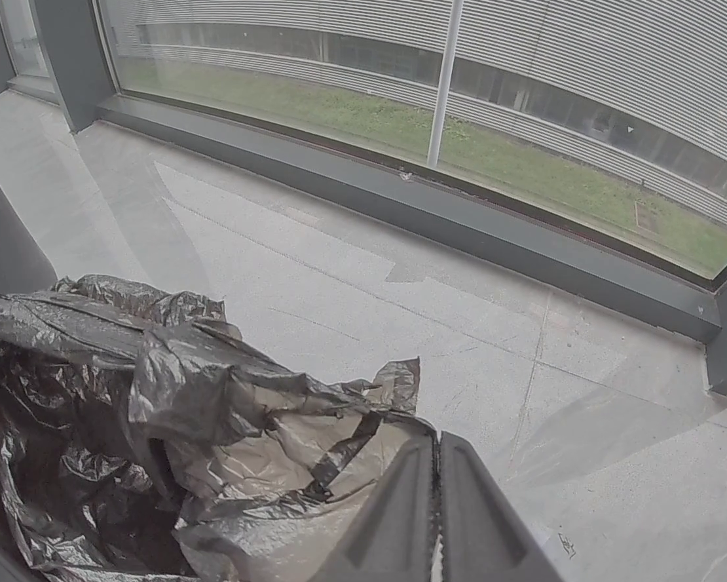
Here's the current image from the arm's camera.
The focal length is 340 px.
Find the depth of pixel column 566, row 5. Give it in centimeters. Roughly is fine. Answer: 24cm
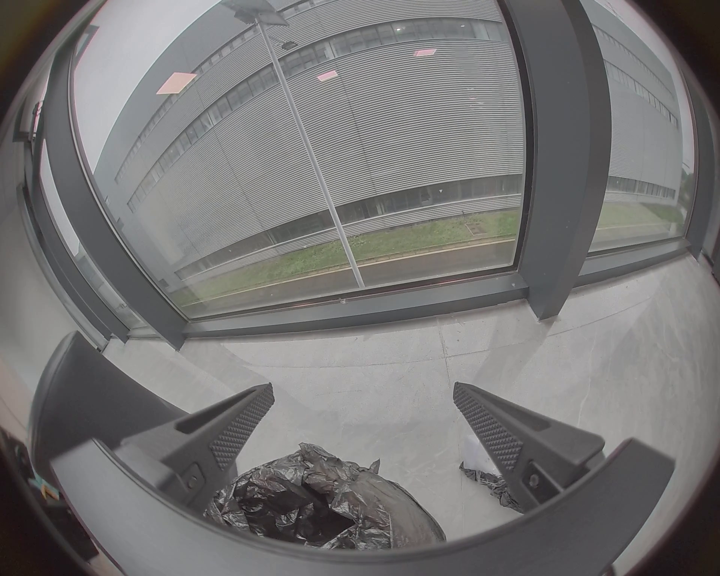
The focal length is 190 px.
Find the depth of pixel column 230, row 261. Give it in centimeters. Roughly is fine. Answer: 54cm
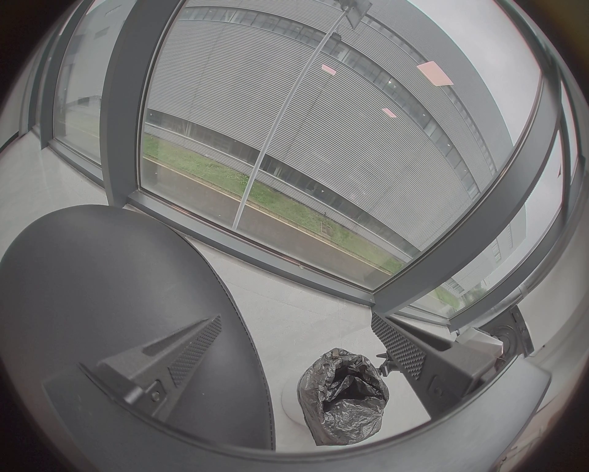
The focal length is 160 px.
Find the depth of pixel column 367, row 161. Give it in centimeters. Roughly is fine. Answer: 45cm
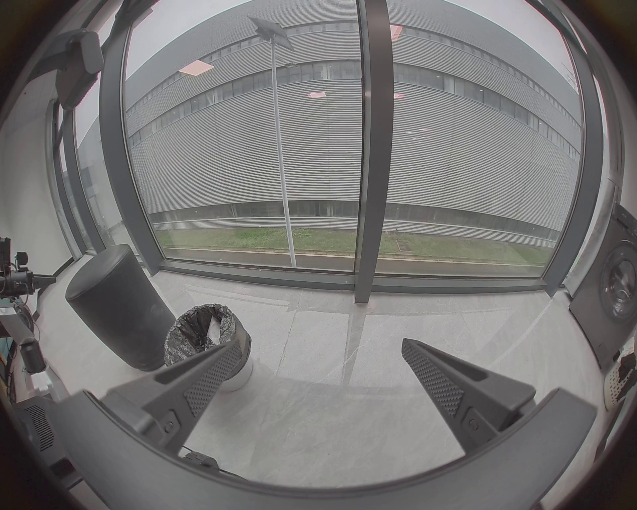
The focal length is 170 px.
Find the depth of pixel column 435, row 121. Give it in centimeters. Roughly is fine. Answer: 44cm
